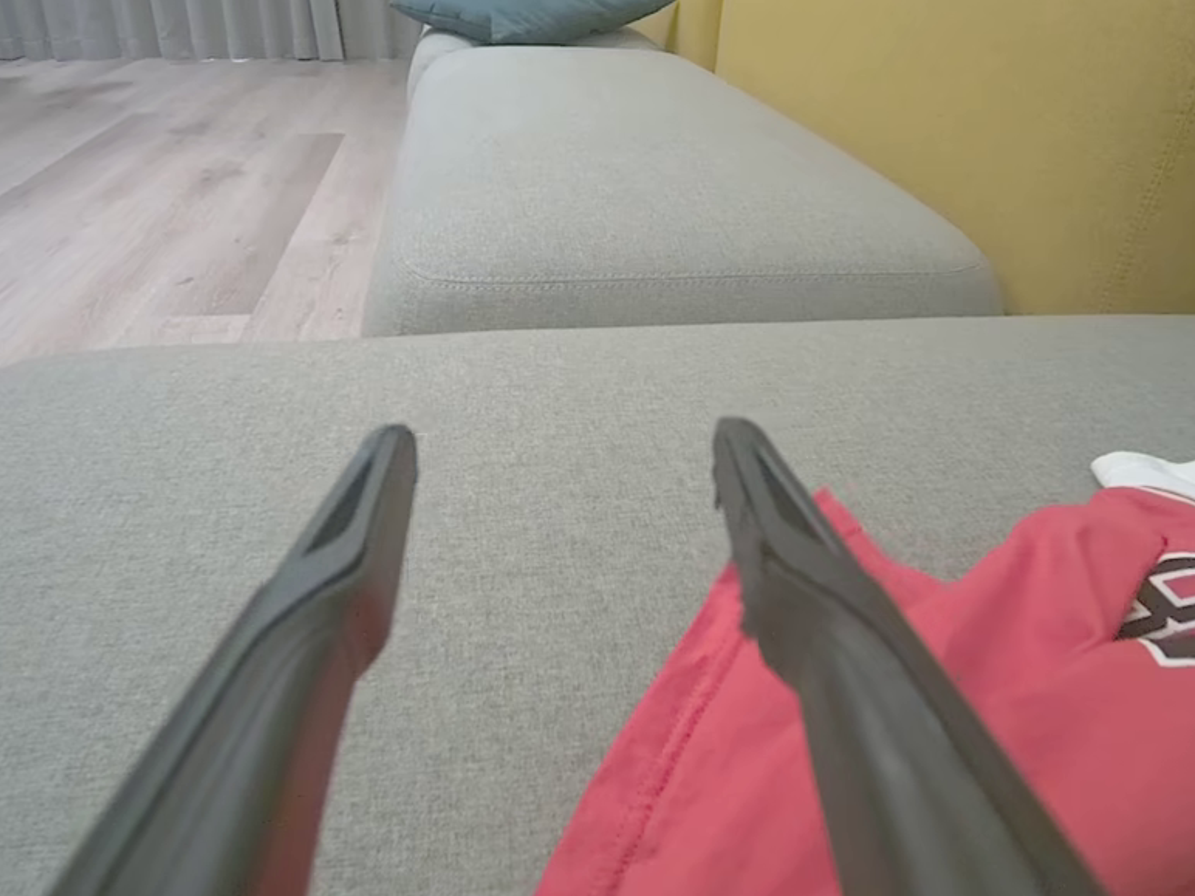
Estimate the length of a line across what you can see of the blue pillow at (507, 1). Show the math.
True span ≈ 65.3 cm
Endpoints: (392, 1), (675, 1)
Span in the image = 675 − 392 = 283 px
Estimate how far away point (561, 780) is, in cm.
20.5
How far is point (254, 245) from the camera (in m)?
1.520
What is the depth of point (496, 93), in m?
1.062
